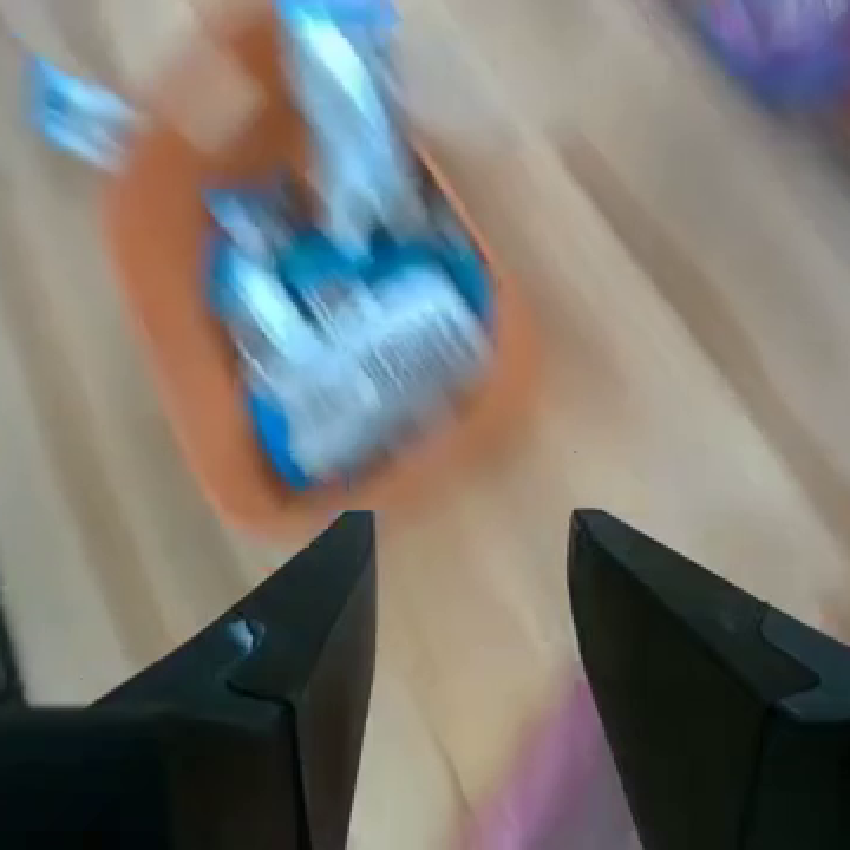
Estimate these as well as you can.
Sideways distance, fingertips to the small orange tray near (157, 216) in millimeters?
103 millimetres left
State the up/down offset of the small orange tray from the gripper's pointing line in the gripper frame. Answer in millimeters.
28 millimetres up
